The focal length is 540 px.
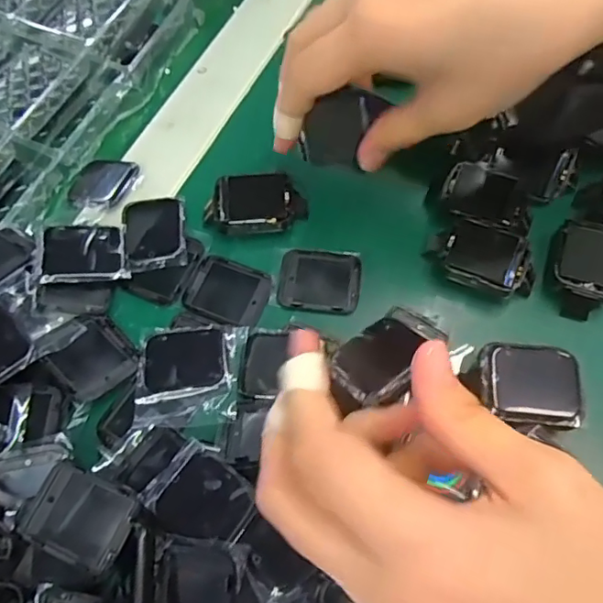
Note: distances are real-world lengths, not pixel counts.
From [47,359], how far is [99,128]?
0.15 m

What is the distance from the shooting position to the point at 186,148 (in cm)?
31.2

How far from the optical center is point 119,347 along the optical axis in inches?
10.08

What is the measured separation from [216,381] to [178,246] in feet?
0.25

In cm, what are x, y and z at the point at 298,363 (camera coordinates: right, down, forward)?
(-0.1, 1.9, 17.0)

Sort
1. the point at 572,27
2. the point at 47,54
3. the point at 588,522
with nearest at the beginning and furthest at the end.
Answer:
the point at 588,522 < the point at 572,27 < the point at 47,54

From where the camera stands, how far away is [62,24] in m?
0.34

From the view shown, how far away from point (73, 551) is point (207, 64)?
10.97 inches

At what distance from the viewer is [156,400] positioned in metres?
0.24

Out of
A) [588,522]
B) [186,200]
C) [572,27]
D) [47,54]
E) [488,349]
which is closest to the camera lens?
[588,522]

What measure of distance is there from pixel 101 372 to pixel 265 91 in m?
0.20

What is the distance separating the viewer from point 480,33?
0.640 feet

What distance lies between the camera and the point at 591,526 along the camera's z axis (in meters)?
0.14

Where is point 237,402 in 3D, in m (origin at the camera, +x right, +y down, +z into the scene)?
(-0.029, 0.046, 0.244)

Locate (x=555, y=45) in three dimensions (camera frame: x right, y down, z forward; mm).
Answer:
(93, -93, 198)

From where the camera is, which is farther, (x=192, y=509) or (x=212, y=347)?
(x=212, y=347)

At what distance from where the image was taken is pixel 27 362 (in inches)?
9.34

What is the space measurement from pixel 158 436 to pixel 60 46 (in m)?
0.25

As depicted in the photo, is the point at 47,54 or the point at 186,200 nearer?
the point at 186,200

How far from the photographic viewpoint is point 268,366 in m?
0.25

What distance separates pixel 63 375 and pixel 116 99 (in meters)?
0.18

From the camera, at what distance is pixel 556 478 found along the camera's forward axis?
14.9 centimetres

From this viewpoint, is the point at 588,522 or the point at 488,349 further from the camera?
the point at 488,349
